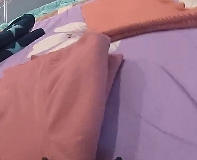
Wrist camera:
Camera-to-garment at (33, 111) range?
About 17.0 centimeters
If I'm looking through this camera, how far away is pixel (49, 124)?
About 13.6 centimeters
Which of these is closer to the viewer: pixel (188, 2) or pixel (15, 154)?
Pixel (15, 154)
Give the depth of pixel (69, 74) relative to the camera.
About 15.7 centimeters
Looking at this photo, is pixel (30, 34) farther from the camera than pixel (31, 149)? True or false?
True
Find the depth of pixel (78, 57).
About 16.9 centimeters
